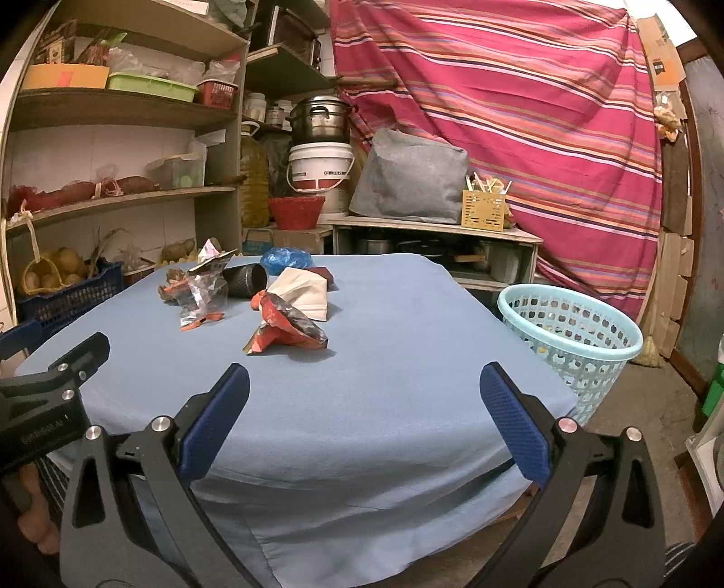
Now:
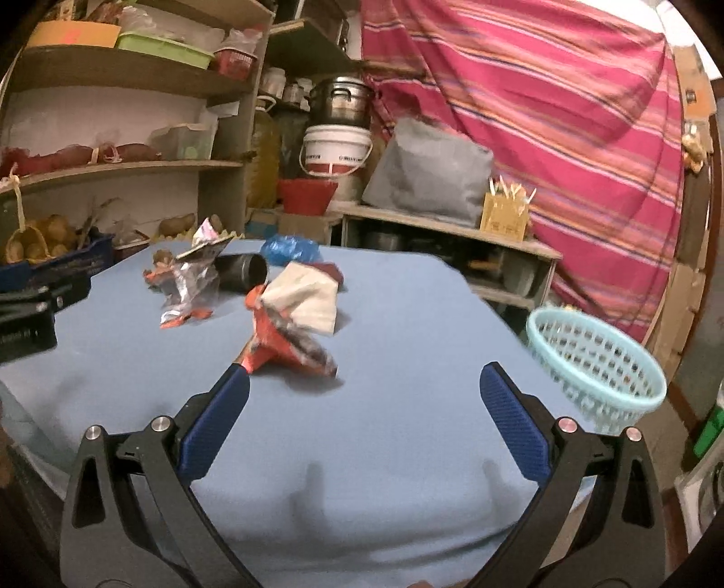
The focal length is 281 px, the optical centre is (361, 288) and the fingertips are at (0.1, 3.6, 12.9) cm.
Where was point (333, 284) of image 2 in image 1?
[323, 280]
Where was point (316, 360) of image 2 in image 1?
[312, 337]
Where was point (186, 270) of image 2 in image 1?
[198, 281]
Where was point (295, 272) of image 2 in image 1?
[290, 275]
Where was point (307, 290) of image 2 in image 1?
[302, 287]
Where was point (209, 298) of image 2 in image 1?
[220, 304]
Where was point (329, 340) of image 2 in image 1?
[322, 323]
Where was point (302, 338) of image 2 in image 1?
[300, 319]
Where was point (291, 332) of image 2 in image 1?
[291, 314]
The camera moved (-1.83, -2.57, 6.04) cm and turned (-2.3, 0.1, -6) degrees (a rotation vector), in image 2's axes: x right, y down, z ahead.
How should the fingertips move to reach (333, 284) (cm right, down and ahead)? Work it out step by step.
In image 1: (323, 280)
Lens distortion: small
Corrected for the turn = (323, 280) rotated by (2.3, -0.1, 6) degrees = (324, 265)
Parallax in y = 265 - 284 = -19 px
Pixels from centre = 265 - 288 = -23 px
Depth = (focal length × move down - pixels from centre × move ahead) / parallax = (281 × (-2.57) - (-23) × 6.04) / (-19) = (-722.17 - (-138.92)) / (-19) = -583.25 / (-19) = 30.7 cm
Right of the camera = (x - centre x) × depth / focal length = (333 - 361) × 30.7 / 281 = -3.1 cm
Down from the camera = (y - centre y) × depth / focal length = (284 - 288) × 30.7 / 281 = -0.4 cm
From the fingertips = (right, down, depth) - fingertips = (-3.1, -0.4, 30.7) - (0.1, 3.6, 12.9) = (-3.2, -4.0, 17.8) cm
Would closing now pinch that exact spot? no
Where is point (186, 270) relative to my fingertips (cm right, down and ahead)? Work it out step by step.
In image 1: (198, 281)
Lens distortion: too large to triangulate
Depth by eye ≈ 27.6 cm
Right of the camera ≈ -20.1 cm
Down from the camera ≈ -2.0 cm
From the fingertips = (right, down, depth) - fingertips = (-20.1, -2.0, 27.6) - (0.1, 3.6, 12.9) = (-20.2, -5.6, 14.7) cm
Would closing now pinch that exact spot? no
